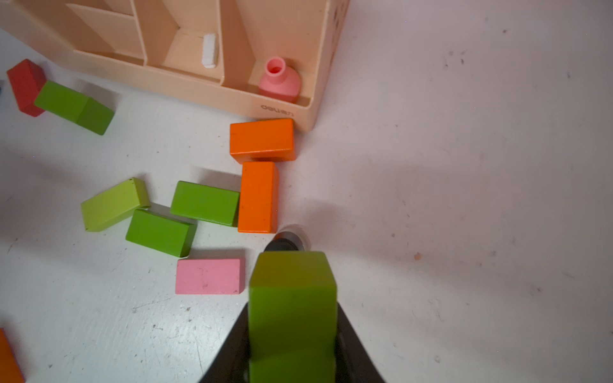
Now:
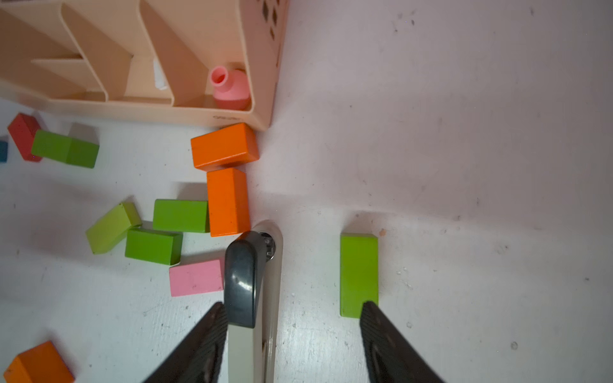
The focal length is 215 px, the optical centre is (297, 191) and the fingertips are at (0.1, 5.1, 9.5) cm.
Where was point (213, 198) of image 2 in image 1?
[247, 190]
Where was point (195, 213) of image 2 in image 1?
[223, 203]
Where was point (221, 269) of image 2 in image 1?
[240, 270]
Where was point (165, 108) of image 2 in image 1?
[212, 85]
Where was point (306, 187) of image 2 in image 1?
[343, 197]
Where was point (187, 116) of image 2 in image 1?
[231, 100]
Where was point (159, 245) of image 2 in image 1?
[170, 233]
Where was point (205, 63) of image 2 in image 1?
[255, 52]
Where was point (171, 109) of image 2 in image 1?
[219, 89]
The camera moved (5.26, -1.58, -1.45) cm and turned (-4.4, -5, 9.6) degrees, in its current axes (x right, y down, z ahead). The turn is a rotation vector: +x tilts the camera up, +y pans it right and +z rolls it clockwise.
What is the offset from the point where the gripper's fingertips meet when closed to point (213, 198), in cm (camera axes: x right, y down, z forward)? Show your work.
In image 1: (247, 190)
Lens distortion: small
With the camera's turn undone = (247, 190) rotated by (4.4, 5, -9.6) degrees = (265, 180)
Shift in x = 265 - 213 = 52 px
Pixels from centre = 265 - 297 = -32 px
Depth = (focal length * move right - pixels from centre * move ahead) / shift = (215 * 5.26 - (-32) * (-1.45)) / 52 = (1130.9 - 46.4) / 52 = 1084.5 / 52 = 20.9 cm
Right of the camera = (x - centre x) * depth / focal length = (213 - 297) * 20.9 / 215 = -8.2 cm
Down from the camera = (y - centre y) * depth / focal length = (198 - 191) * 20.9 / 215 = 0.7 cm
Offset = (right, down, depth) - fingertips = (-8.2, 0.7, 20.9) - (0.1, 5.1, 9.5) = (-8.3, -4.4, 11.4) cm
Would the fingertips close on that exact spot? no
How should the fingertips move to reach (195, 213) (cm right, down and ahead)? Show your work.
In image 1: (223, 203)
Lens distortion: small
With the camera's turn undone = (223, 203) rotated by (4.4, 5, -9.6) degrees = (245, 197)
Shift in x = 245 - 195 = 50 px
Pixels from centre = 245 - 297 = -52 px
Depth = (focal length * move right - pixels from centre * move ahead) / shift = (215 * 5.26 - (-52) * (-1.45)) / 50 = (1130.9 - 75.4) / 50 = 1055.5 / 50 = 21.1 cm
Right of the camera ~ -10.0 cm
Down from the camera ~ 2.0 cm
Offset = (right, down, depth) - fingertips = (-10.0, 2.0, 21.1) - (0.1, 5.1, 9.5) = (-10.1, -3.1, 11.6) cm
Would the fingertips close on that exact spot? no
